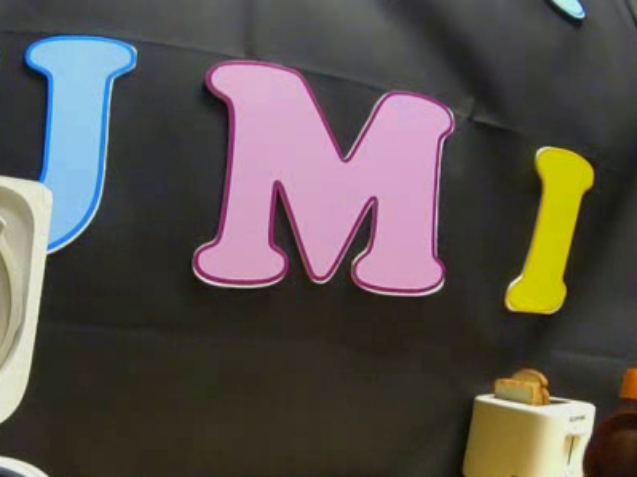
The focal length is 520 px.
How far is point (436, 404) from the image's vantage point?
28.78 inches

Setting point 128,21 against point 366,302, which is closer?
point 128,21

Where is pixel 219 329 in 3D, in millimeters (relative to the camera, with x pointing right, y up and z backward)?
(-116, -123, -593)

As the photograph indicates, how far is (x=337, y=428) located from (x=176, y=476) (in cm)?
23.4

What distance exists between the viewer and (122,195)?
0.539 m

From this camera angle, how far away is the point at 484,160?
29.09 inches

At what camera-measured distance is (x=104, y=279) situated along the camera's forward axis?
53.4 centimetres

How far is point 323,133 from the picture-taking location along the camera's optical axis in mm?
633

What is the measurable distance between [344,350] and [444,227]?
0.779 feet

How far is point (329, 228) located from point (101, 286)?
11.25 inches

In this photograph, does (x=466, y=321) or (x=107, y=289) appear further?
(x=466, y=321)

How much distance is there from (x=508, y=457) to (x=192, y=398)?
1.645 ft

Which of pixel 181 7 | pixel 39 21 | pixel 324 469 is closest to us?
pixel 39 21

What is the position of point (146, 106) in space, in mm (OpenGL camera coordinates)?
(-188, 179, -550)

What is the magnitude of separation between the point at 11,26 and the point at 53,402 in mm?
532

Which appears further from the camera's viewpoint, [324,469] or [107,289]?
[324,469]

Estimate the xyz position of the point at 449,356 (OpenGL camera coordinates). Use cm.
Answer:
(20.4, -18.7, -73.1)

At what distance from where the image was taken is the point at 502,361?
778mm

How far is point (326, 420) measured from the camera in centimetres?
66.3

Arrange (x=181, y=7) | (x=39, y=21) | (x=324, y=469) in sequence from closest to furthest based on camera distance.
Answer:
(x=39, y=21) → (x=181, y=7) → (x=324, y=469)

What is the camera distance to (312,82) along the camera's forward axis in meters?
0.634

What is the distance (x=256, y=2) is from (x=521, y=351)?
27.79 inches

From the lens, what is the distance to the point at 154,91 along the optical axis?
0.555m
